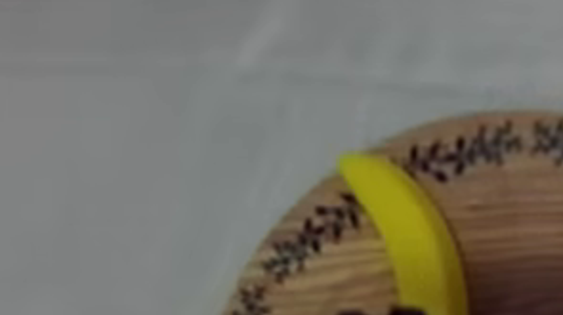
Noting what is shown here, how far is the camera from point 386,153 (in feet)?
1.21

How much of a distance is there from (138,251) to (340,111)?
0.14 m

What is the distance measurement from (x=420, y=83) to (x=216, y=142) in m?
0.12

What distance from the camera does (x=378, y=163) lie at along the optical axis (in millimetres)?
350

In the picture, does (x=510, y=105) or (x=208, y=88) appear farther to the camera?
(x=208, y=88)

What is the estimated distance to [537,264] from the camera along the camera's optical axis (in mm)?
320

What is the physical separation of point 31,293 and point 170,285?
4.54 inches

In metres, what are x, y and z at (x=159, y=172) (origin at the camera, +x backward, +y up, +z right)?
(-0.447, -0.009, -0.074)

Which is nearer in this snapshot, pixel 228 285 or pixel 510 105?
pixel 510 105

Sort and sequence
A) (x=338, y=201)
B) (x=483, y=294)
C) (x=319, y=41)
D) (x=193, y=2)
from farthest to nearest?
(x=193, y=2), (x=319, y=41), (x=338, y=201), (x=483, y=294)

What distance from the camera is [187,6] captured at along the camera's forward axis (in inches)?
19.25

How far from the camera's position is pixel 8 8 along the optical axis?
0.59 meters

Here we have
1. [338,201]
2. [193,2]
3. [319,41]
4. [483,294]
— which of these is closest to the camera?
[483,294]

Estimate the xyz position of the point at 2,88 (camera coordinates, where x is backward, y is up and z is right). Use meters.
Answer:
(-0.555, 0.055, -0.221)

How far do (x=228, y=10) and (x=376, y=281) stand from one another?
208mm

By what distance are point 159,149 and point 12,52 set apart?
7.82 inches

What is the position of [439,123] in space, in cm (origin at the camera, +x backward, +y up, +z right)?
(-36.0, 1.7, 7.8)

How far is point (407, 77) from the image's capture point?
1.286 ft

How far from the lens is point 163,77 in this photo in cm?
47.5

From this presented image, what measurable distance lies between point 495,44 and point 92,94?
10.75 inches

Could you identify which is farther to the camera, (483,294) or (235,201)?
(235,201)

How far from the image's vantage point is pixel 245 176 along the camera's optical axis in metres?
0.42

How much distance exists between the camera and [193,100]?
1.493 feet
